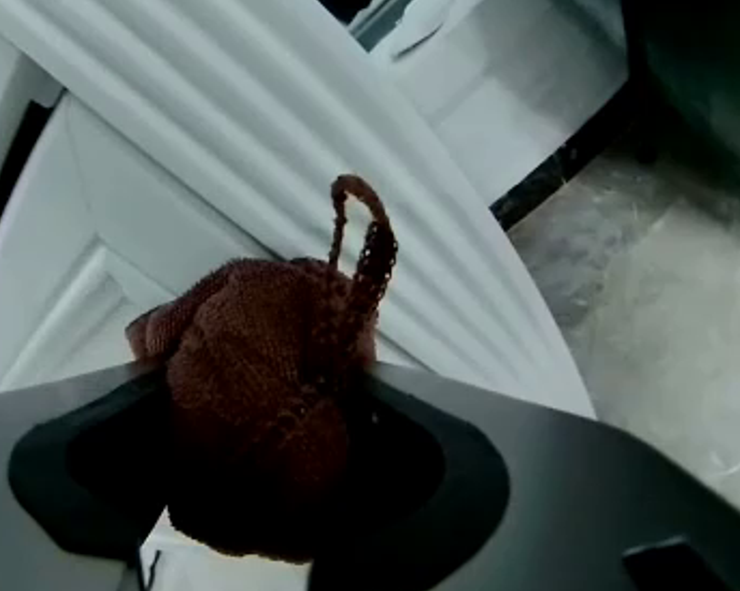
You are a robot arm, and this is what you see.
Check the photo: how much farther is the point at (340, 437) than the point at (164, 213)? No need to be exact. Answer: About 25 millimeters.
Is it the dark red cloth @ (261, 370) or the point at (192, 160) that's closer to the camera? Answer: The point at (192, 160).
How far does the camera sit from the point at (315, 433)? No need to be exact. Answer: About 91 millimeters.
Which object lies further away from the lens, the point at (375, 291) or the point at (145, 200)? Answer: The point at (375, 291).
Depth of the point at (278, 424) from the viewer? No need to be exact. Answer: About 86 millimeters.
